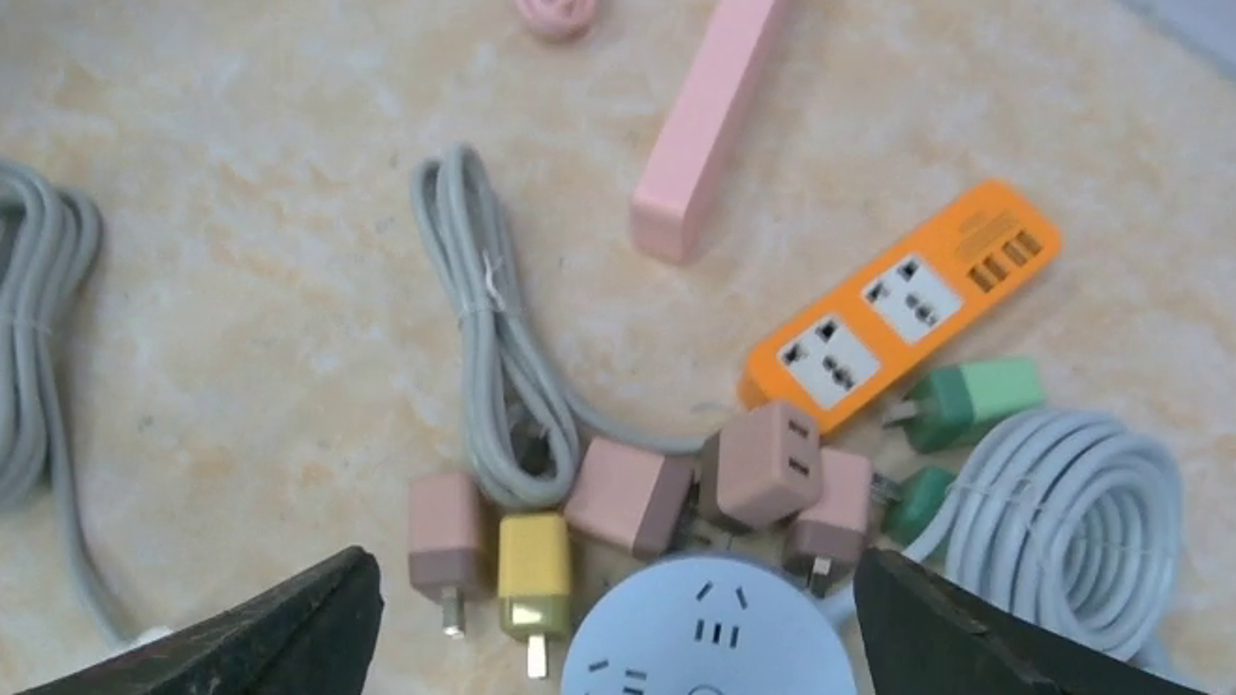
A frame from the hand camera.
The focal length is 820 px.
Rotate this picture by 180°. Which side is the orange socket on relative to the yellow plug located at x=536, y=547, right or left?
left

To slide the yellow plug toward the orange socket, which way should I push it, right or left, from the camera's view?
right

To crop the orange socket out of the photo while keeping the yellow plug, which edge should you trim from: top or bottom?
top

